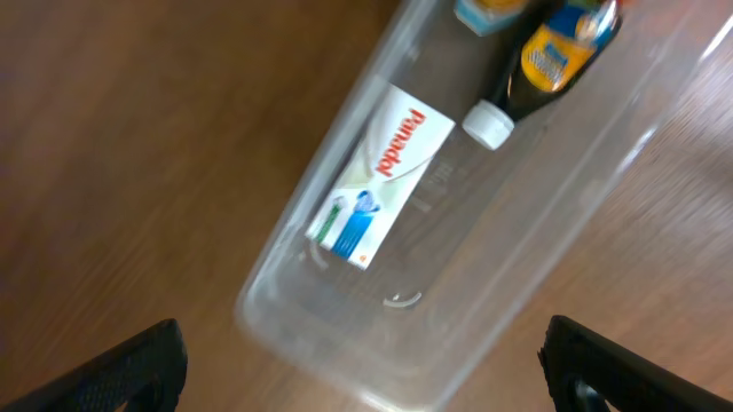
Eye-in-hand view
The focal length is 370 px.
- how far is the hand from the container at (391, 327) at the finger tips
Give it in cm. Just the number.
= 23.0
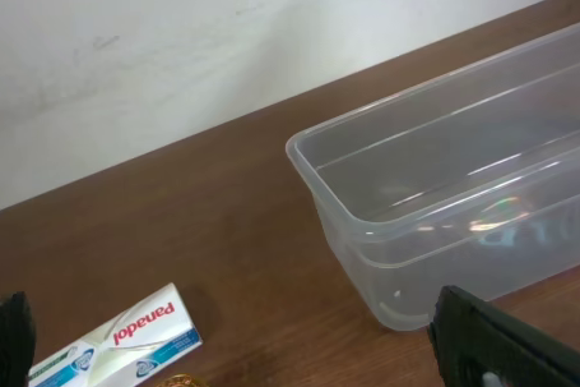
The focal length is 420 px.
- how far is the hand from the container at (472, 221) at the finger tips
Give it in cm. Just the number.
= 17.5
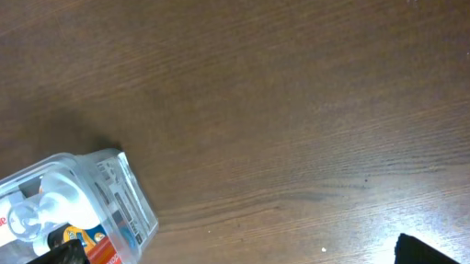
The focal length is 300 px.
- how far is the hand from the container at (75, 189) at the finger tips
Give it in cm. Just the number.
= 19.7
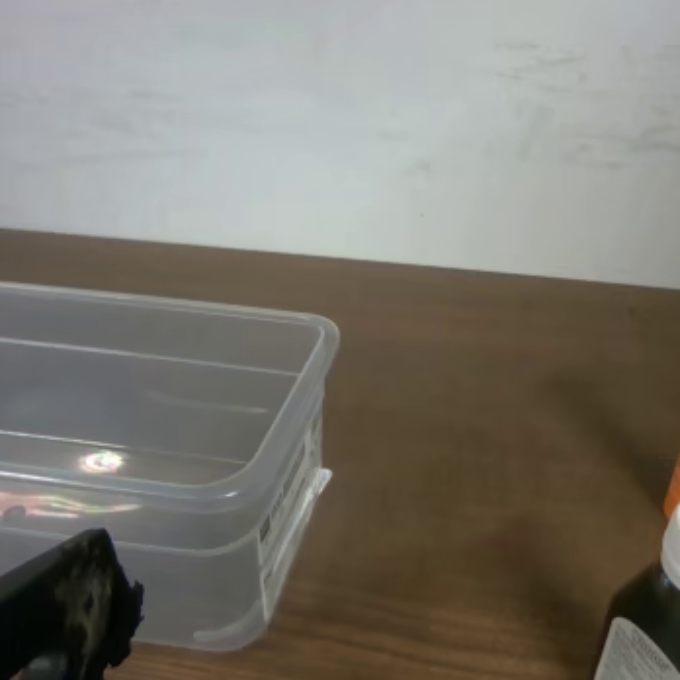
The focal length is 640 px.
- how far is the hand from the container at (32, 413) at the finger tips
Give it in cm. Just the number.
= 34.7
